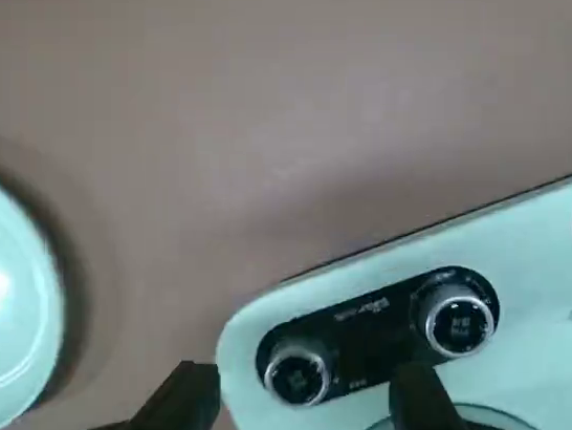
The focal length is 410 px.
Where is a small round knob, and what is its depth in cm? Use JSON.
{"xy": [457, 322], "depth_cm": 19.1}
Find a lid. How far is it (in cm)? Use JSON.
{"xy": [28, 287], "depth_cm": 26.9}
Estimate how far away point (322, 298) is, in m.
0.213
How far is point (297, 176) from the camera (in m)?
0.258
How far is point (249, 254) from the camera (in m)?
0.267
